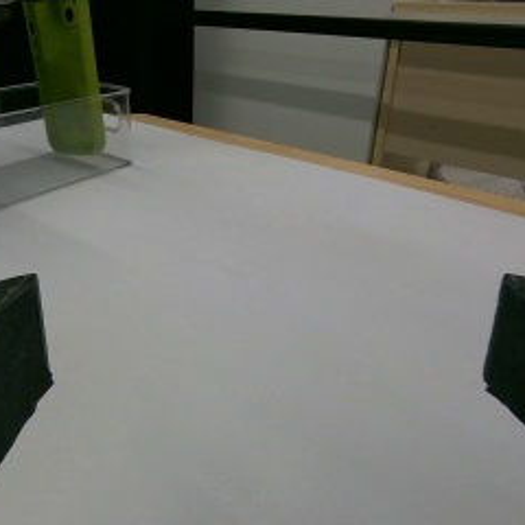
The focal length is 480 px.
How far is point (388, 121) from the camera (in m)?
1.472
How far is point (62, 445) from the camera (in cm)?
19.1
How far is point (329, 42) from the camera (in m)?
1.459
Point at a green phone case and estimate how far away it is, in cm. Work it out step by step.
Position in the image: (60, 33)
Edges: (38, 80), (96, 73)
Apparent span = √((96 − 38)² + (80 − 73)²) = 58 px
True span ≈ 5.8 cm
Distance = focal length × true span ÷ apparent span = 480 × 5.8 ÷ 58 = 48.0 cm
